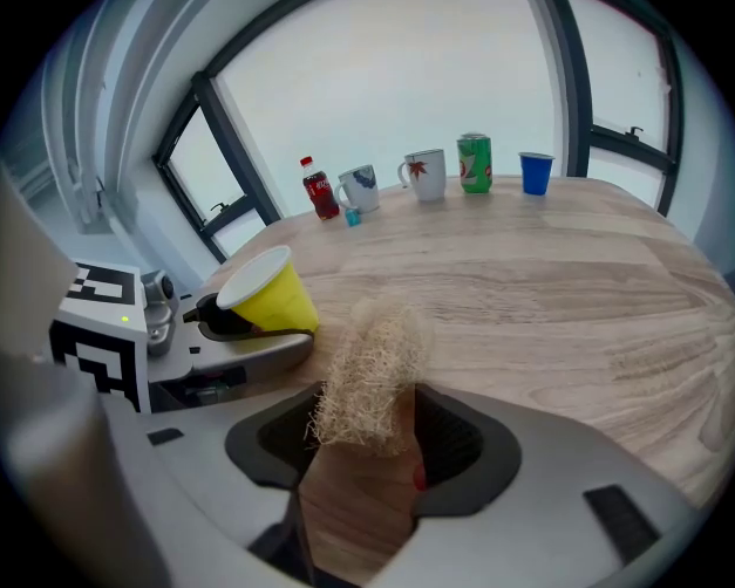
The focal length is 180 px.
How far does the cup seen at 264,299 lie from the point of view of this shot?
That's 117 millimeters.
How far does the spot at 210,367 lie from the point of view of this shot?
That's 87 millimeters.
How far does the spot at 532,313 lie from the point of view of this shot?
That's 110 millimeters.
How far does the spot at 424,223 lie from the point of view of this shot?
That's 264 millimeters.
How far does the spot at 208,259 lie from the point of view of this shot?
That's 1304 millimeters.
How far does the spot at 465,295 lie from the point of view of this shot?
That's 145 millimeters.
